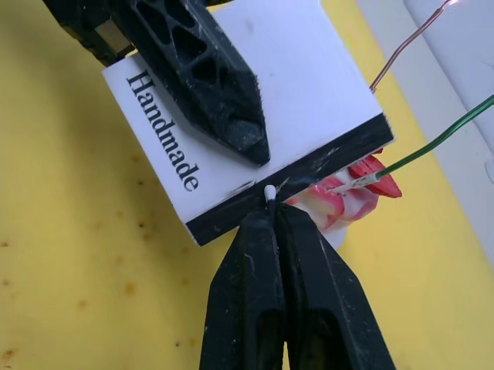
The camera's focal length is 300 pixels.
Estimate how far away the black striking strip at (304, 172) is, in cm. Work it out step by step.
Actual span ≈ 8.3 cm
Edges: (193, 234), (389, 126)
Apparent span = √((389 - 193)² + (234 - 126)²) = 224 px
Distance from the camera = focal length × actual span / apparent span = 300 × 8.3 / 224 = 11.1 cm
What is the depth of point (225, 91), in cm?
10.2
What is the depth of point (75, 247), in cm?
15.3
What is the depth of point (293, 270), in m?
0.068
